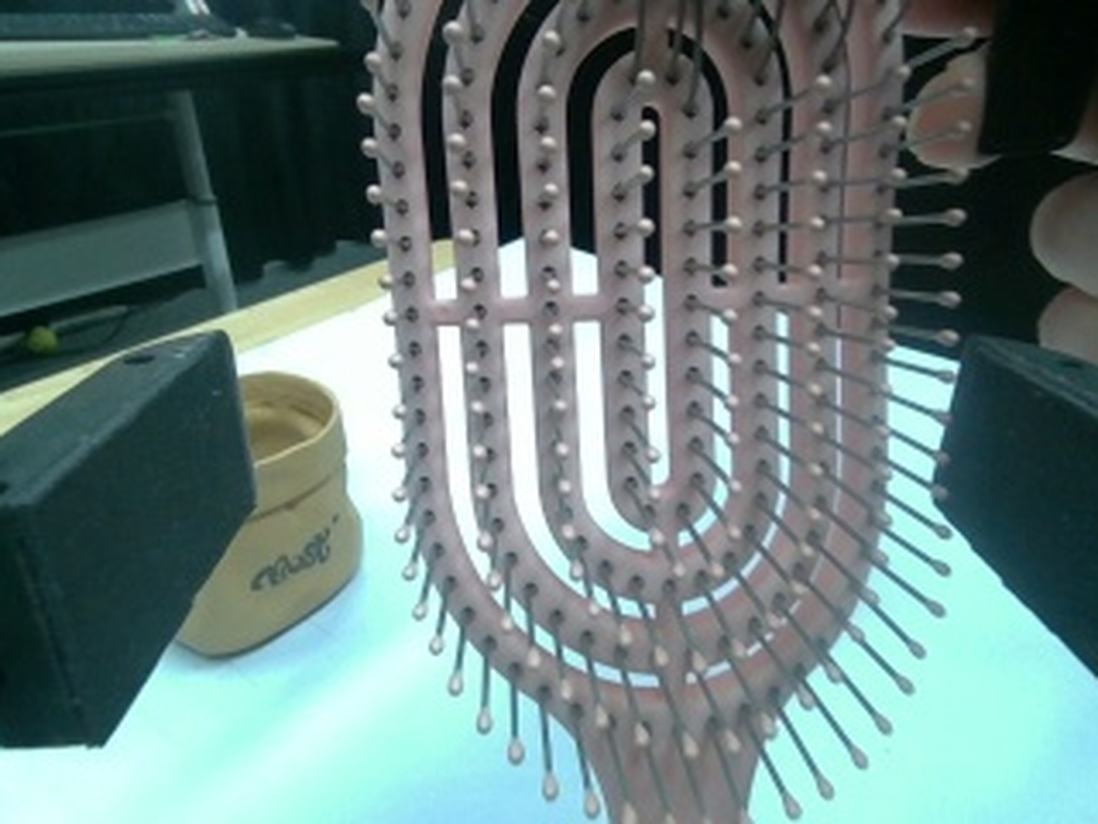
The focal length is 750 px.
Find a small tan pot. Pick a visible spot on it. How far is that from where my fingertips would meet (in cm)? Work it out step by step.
Where the fingertips would meet: pixel (590, 381), depth ≈ 10.8 cm
Small tan pot: pixel (289, 561), depth ≈ 26.8 cm
Forward = object depth − fingertip depth = 26.8 − 10.8 = 16.0 cm
Right of the fingertips ≈ -10.1 cm
Down from the fingertips ≈ 5.8 cm
Total distance = √(forward² + right² + down²) = √(16.0² + (-10.1)² + 5.8²) = 19.8 cm
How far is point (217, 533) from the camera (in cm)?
8.5
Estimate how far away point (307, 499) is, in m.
0.265
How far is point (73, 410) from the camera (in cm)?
7.0
